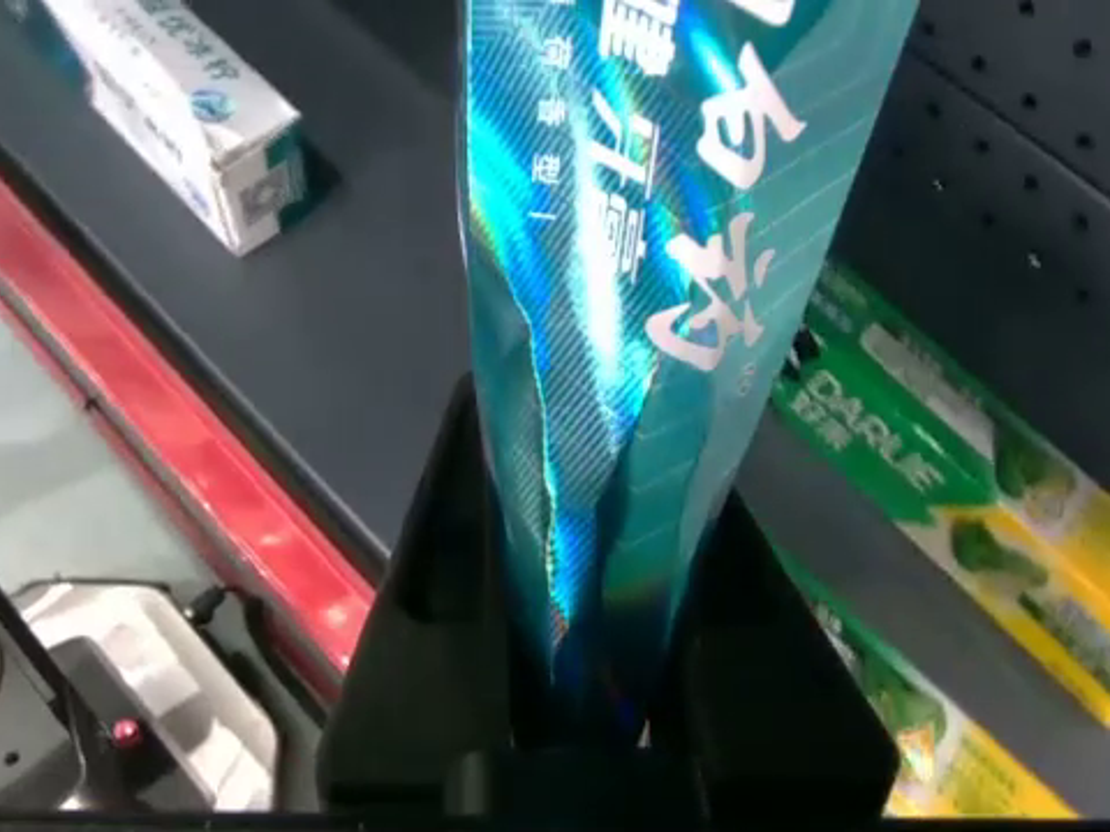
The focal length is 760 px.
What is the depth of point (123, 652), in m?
0.890
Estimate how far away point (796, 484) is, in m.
0.284
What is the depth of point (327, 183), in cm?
30.6
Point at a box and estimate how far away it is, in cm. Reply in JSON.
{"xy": [1101, 602], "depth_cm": 23.2}
